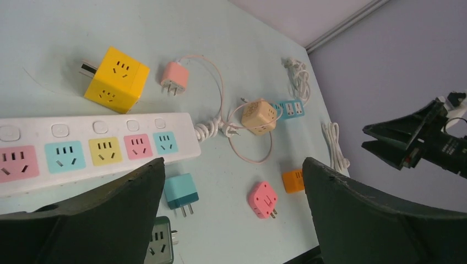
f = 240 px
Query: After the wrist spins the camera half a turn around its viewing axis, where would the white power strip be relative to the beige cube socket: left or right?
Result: right
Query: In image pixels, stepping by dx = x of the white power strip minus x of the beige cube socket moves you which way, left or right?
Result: left
